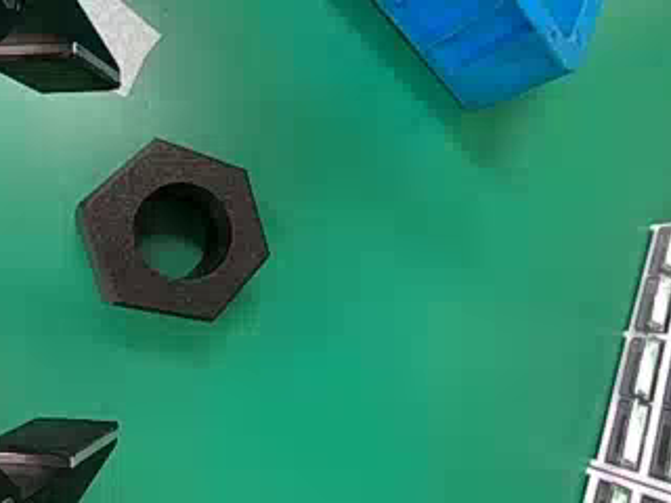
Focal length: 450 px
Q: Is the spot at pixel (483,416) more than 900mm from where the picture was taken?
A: No
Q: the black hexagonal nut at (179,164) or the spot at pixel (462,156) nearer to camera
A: black hexagonal nut at (179,164)
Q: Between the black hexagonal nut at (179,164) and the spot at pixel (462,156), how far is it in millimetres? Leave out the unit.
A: 273
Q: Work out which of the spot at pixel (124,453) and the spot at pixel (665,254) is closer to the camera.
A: spot at pixel (124,453)
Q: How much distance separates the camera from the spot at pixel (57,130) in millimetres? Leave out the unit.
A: 245
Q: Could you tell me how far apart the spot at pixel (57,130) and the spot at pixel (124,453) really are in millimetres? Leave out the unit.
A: 183
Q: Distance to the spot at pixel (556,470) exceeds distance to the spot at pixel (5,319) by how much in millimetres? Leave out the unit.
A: 234
